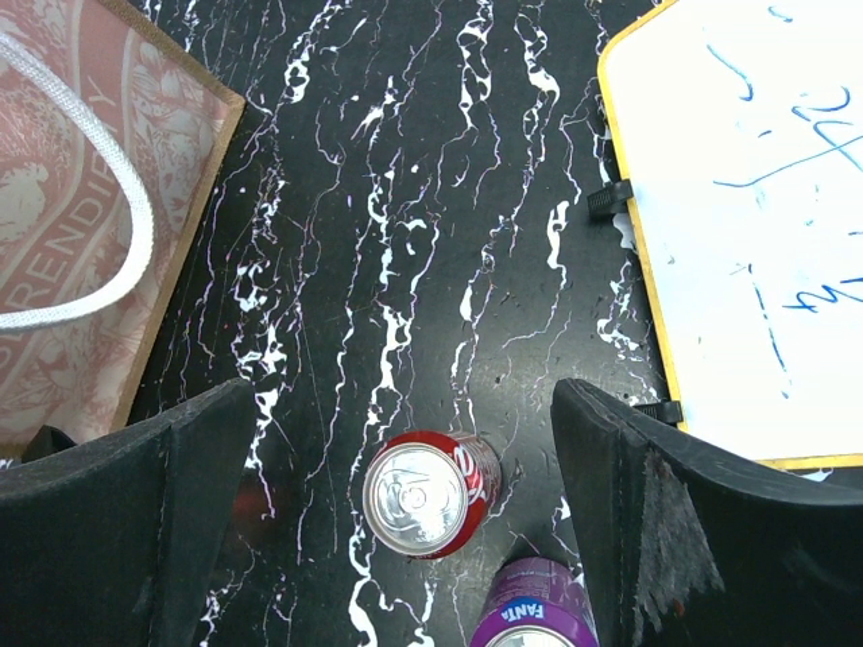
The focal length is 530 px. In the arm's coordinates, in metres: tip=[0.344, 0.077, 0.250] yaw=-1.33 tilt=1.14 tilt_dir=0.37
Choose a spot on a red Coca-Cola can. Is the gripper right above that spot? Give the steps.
Red Coca-Cola can: pixel (433, 481)
Going straight down, the gripper lands at: (501, 431)
Error right in the image: about -0.021 m
Error up in the image: about -0.030 m
Image right, in the arm's axes = (cos(yaw), sin(yaw)) = (cos(-1.33), sin(-1.33)) = (0.238, -0.971)
Image up, in the arm's axes = (-sin(yaw), cos(yaw)) = (0.971, 0.238)
Move = error right * image right + error up * image up = -0.021 * (0.238, -0.971) + (-0.030) * (0.971, 0.238) = (-0.034, 0.013) m
Goal = tip + move = (0.344, 0.077) + (-0.034, 0.013) = (0.310, 0.090) m
Length of the move = sqrt((-0.034)^2 + 0.013^2) = 0.036 m
Lined up (within 0.02 m)? 0.036 >= 0.02, so no
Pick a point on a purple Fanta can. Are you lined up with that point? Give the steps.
Purple Fanta can: pixel (537, 607)
Going straight down, the gripper lands at: (501, 431)
Error right in the image: about 0.026 m
Error up in the image: about -0.089 m
Image right, in the arm's axes = (cos(yaw), sin(yaw)) = (cos(-1.33), sin(-1.33)) = (0.238, -0.971)
Image up, in the arm's axes = (-sin(yaw), cos(yaw)) = (0.971, 0.238)
Move = error right * image right + error up * image up = 0.026 * (0.238, -0.971) + (-0.089) * (0.971, 0.238) = (-0.080, -0.046) m
Goal = tip + move = (0.344, 0.077) + (-0.080, -0.046) = (0.264, 0.031) m
Length of the move = sqrt((-0.080)^2 + (-0.046)^2) = 0.092 m
Lined up (within 0.02 m)? 0.092 >= 0.02, so no
